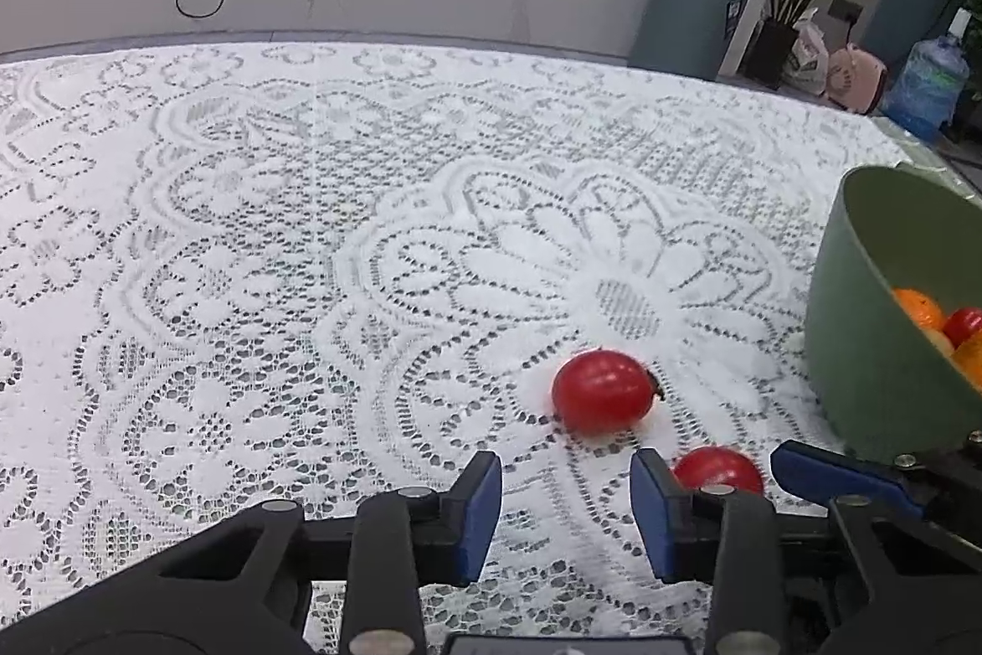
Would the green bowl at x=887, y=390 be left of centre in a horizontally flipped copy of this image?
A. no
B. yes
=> B.
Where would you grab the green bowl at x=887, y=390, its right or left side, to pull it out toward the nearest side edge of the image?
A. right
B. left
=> A.
